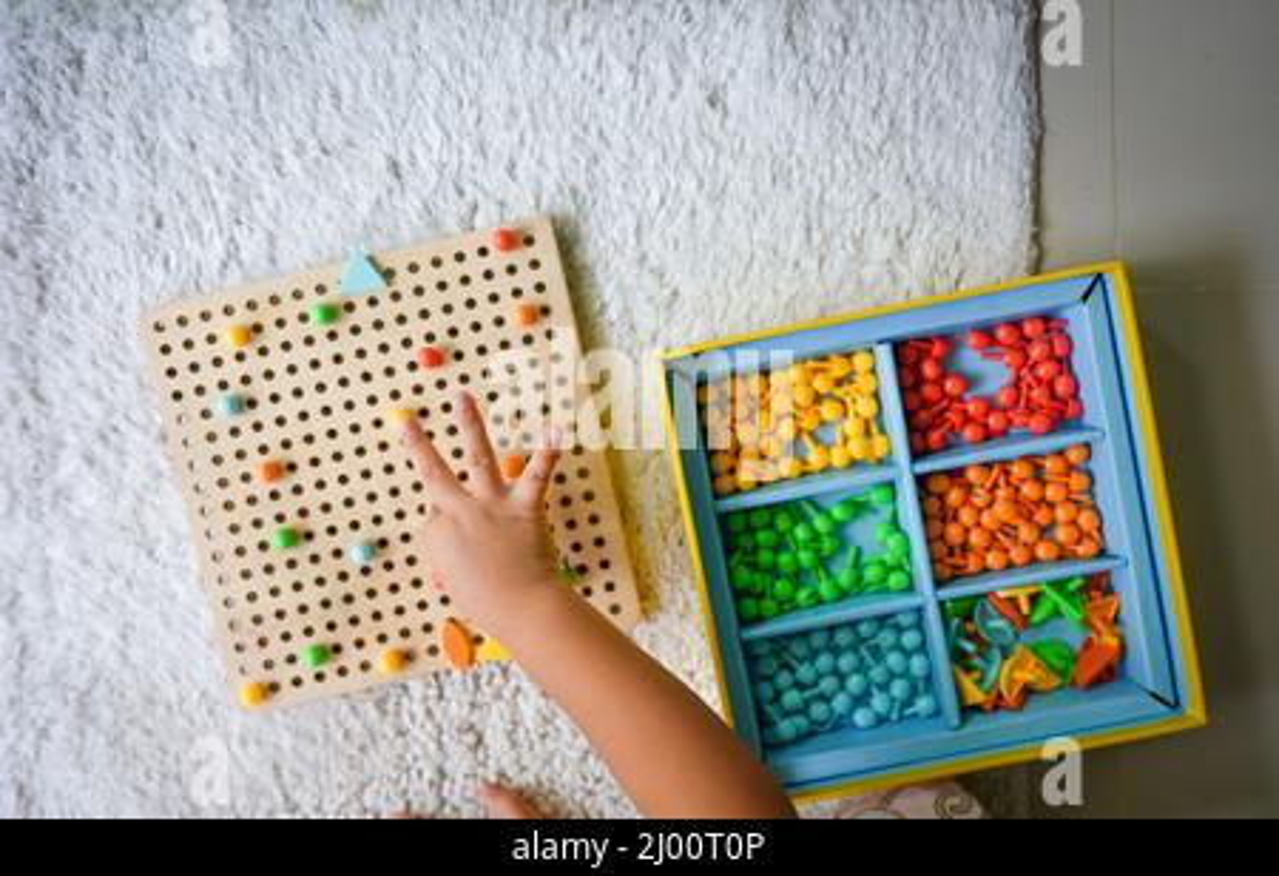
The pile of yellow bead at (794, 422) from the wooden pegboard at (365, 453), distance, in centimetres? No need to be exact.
23 centimetres
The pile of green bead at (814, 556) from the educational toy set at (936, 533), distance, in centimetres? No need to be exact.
7 centimetres
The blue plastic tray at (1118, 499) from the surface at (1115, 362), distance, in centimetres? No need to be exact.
7 centimetres
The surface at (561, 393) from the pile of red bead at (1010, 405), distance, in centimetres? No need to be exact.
24 centimetres
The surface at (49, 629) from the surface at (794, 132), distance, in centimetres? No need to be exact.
50 centimetres
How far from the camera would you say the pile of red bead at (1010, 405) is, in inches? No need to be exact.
24 inches
